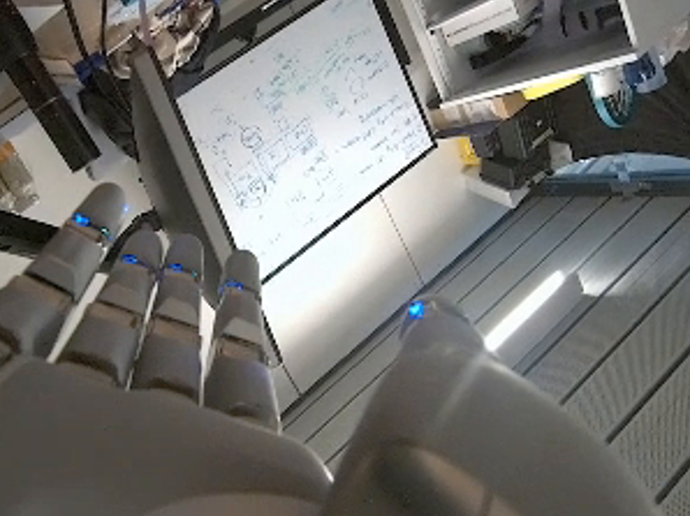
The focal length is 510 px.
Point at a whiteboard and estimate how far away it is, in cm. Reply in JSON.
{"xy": [304, 119], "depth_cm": 222.2}
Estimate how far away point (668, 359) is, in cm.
172.0
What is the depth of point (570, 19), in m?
2.049
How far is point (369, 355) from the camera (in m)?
2.633
